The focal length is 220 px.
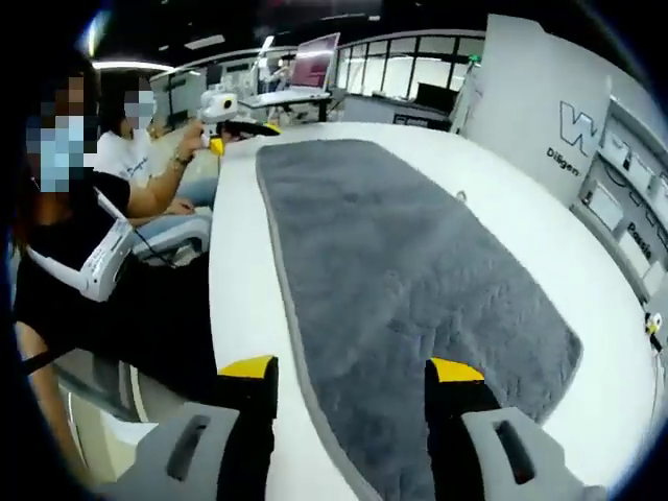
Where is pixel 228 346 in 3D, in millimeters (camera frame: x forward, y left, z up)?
(160, 102, -74)

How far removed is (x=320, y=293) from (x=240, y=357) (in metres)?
0.09

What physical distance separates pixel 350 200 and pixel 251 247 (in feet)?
0.52

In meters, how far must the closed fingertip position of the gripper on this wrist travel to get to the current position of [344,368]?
0.04

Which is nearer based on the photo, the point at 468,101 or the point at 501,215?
the point at 501,215

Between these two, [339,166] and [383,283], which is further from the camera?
[339,166]

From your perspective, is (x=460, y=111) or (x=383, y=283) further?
(x=460, y=111)

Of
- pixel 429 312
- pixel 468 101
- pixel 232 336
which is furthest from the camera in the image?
pixel 468 101

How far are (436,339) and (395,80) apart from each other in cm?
551.9

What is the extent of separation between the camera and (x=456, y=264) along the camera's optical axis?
9.75 inches

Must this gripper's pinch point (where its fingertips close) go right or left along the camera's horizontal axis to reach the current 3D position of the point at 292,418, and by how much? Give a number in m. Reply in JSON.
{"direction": "left", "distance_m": 0.051}

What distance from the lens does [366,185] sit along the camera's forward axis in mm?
363

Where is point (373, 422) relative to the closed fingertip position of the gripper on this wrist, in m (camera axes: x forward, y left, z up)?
(-0.001, -0.007, -0.061)

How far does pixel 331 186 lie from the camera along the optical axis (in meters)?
0.35

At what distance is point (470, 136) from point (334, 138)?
2590mm

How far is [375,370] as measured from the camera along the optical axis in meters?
0.16

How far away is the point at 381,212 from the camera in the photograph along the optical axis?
308 millimetres

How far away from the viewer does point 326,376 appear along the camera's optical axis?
0.491 ft

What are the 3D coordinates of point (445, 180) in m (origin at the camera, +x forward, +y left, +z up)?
(0.447, -0.224, 0.182)

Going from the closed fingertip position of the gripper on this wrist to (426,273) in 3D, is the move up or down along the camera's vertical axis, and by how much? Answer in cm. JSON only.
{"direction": "up", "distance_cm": 4.0}

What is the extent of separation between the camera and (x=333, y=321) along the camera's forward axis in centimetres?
18.4

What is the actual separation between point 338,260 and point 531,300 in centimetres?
26.1

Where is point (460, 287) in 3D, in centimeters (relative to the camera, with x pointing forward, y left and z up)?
(22.3, -12.7, -3.1)

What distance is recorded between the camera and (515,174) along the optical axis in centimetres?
67.6

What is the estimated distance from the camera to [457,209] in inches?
13.69

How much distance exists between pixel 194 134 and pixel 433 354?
2.040ft

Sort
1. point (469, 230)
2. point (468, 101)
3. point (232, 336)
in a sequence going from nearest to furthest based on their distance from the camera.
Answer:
point (232, 336)
point (469, 230)
point (468, 101)
